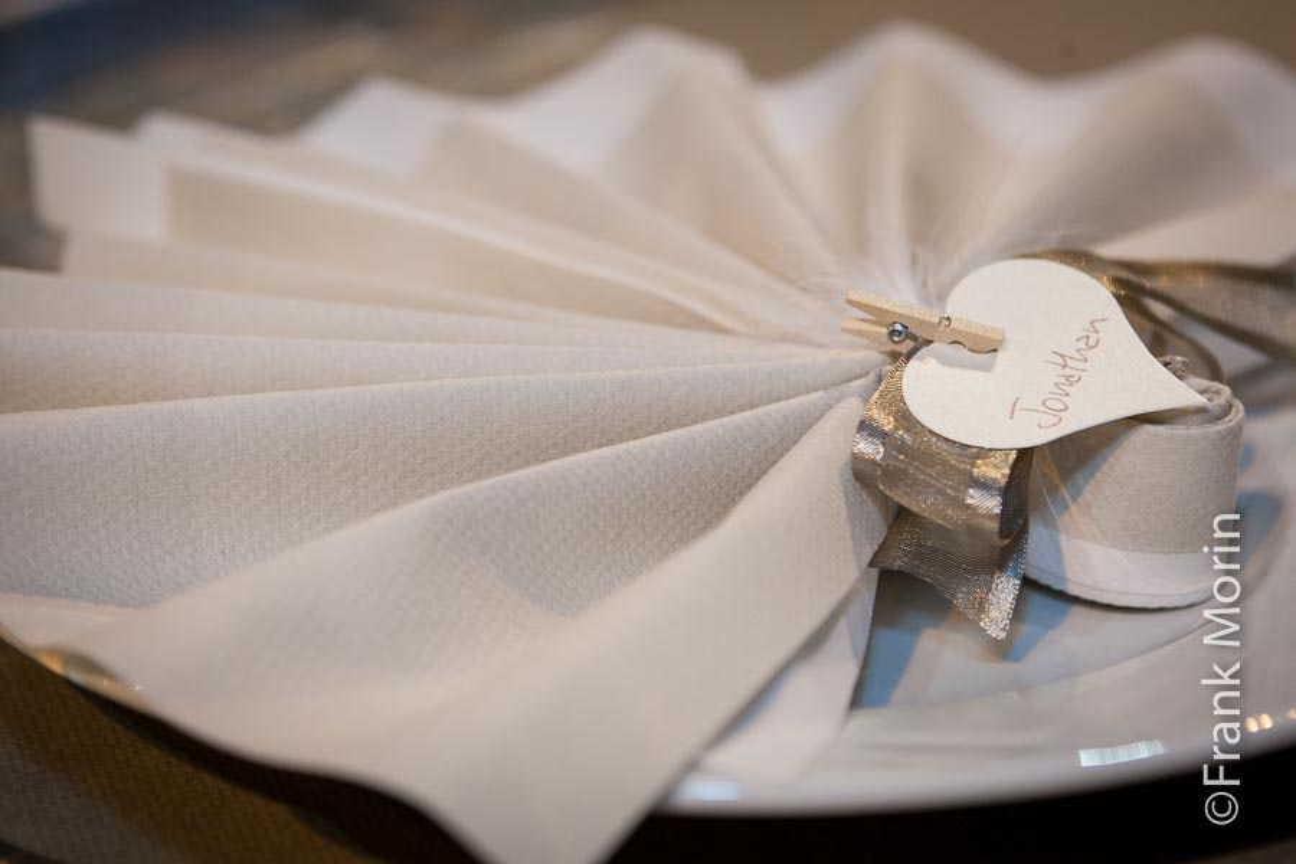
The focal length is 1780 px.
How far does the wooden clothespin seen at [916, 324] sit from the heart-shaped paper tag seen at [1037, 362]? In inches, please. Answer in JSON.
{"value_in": 0.8}

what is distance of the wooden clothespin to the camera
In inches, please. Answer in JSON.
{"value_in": 11.2}

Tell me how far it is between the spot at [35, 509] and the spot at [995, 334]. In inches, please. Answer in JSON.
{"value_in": 6.1}

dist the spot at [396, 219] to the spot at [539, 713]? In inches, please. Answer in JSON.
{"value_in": 6.2}

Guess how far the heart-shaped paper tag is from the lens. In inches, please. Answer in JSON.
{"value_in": 11.0}

